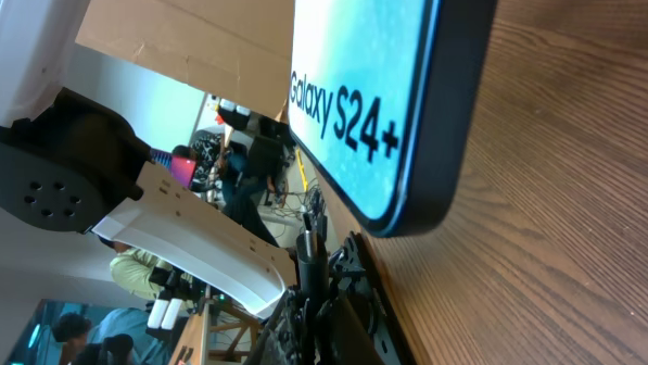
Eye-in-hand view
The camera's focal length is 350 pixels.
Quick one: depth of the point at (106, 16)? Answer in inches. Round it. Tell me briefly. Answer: About 27 inches.
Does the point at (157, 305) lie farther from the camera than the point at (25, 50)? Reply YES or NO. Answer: YES
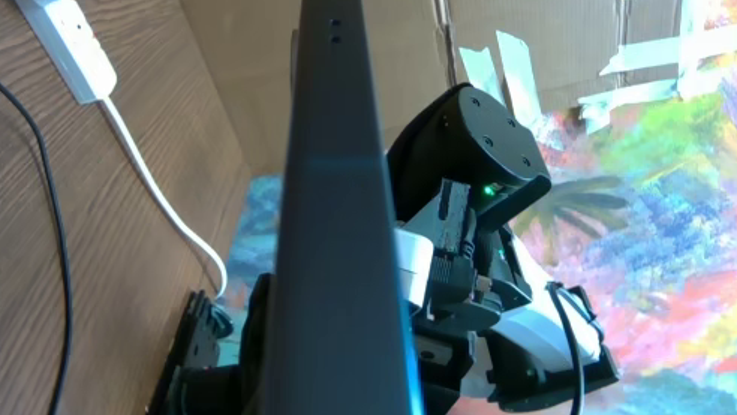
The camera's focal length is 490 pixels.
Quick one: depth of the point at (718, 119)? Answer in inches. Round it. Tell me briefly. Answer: About 39 inches.
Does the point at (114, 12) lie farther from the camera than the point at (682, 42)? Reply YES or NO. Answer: NO
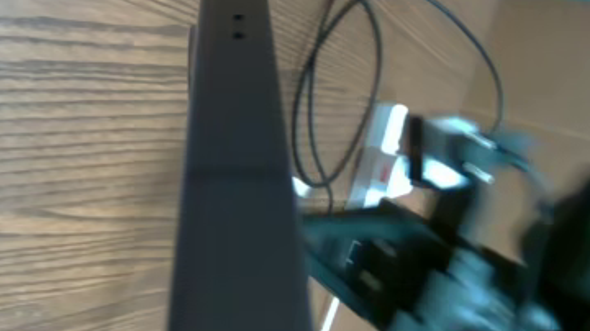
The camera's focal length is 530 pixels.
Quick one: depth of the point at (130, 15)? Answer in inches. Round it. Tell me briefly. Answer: About 12 inches.
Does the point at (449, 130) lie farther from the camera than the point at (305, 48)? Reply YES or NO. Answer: NO
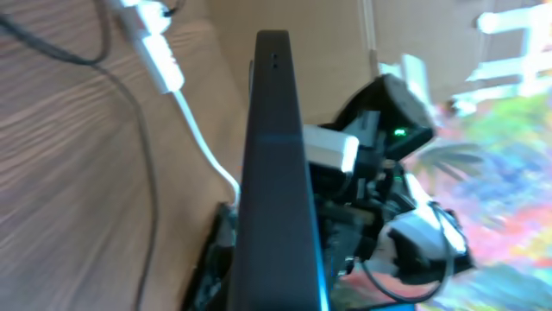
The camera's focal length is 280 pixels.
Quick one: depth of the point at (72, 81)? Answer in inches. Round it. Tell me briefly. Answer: About 14 inches.
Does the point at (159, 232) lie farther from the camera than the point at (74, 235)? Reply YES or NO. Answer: YES
